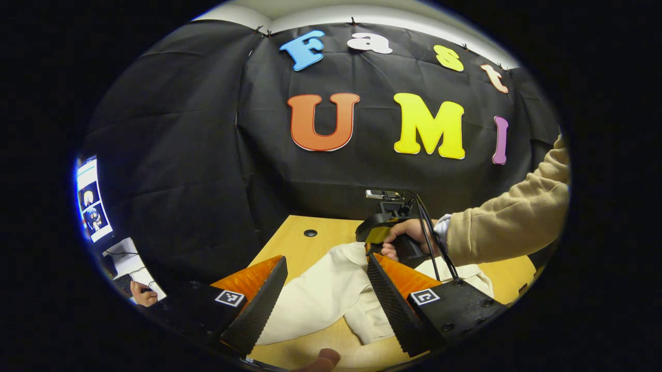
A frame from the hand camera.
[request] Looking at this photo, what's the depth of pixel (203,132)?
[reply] ~19.3 inches
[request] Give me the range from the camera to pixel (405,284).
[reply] ~3.4 inches
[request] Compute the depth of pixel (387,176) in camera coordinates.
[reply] ~25.4 inches
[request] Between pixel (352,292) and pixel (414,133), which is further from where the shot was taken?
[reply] pixel (414,133)
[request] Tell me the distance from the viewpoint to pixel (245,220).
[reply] ~29.8 inches
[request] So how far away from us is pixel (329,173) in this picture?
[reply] ~26.7 inches
